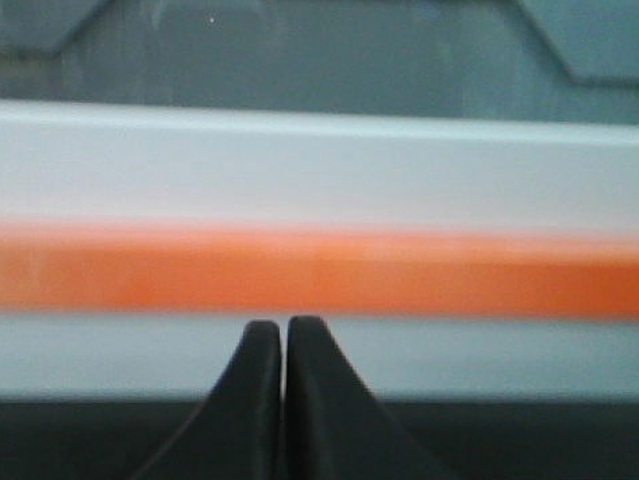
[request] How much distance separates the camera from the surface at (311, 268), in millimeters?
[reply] Approximately 220 millimeters.
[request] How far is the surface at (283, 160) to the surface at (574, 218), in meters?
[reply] Estimated: 0.109 meters.
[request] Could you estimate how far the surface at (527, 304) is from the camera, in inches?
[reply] The surface at (527, 304) sits about 9.1 inches away.
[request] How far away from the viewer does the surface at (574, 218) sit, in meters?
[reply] Looks like 0.250 meters.
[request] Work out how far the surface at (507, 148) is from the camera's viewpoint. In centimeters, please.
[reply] Approximately 23.6 centimeters.
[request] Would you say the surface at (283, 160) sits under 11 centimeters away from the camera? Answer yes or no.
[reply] No
